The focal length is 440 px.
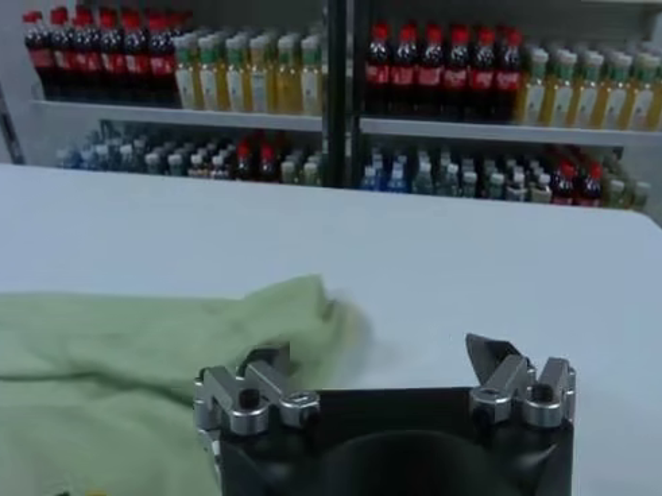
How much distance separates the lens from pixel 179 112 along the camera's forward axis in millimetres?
1321

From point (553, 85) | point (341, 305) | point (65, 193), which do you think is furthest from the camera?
point (553, 85)

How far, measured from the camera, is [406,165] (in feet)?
4.593

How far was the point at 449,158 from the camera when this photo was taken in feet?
4.513

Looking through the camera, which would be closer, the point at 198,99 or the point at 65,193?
the point at 65,193

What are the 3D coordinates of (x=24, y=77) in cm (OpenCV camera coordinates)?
(-91.2, -51.1, 140.5)

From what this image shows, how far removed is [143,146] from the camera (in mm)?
1495

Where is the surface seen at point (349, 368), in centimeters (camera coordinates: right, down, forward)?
(1.5, 8.9, 32.6)

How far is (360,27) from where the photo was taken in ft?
3.804

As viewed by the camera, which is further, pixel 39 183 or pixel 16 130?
pixel 16 130

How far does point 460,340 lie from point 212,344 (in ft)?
0.634

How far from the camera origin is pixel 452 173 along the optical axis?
1275mm

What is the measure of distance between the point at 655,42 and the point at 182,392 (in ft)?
5.515

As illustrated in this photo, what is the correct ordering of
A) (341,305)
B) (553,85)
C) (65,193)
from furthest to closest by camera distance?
(553,85) → (65,193) → (341,305)

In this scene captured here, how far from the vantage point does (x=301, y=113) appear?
1.303 metres

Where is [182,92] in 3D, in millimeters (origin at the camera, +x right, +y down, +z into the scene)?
(-427, -452, 1325)

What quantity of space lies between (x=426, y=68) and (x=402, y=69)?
6.7 cm

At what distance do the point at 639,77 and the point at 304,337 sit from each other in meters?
1.243

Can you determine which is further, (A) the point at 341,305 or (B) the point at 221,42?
(B) the point at 221,42

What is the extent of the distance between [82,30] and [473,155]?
4.011 ft

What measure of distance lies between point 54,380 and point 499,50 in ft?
3.996

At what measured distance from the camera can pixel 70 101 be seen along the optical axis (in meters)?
1.404

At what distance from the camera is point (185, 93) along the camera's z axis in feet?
4.354
